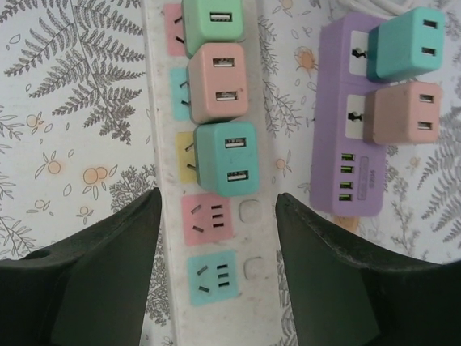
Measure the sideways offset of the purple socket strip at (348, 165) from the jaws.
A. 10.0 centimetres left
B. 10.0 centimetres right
B
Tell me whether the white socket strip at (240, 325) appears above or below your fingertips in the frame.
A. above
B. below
B
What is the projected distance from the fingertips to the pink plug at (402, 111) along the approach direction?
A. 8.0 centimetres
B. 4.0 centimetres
A
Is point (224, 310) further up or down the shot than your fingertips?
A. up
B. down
B
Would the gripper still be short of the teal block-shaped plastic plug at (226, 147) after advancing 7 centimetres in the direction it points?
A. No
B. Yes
A
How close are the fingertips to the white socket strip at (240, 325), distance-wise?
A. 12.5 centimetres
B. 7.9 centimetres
A
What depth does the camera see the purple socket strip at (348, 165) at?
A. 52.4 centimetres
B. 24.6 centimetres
B
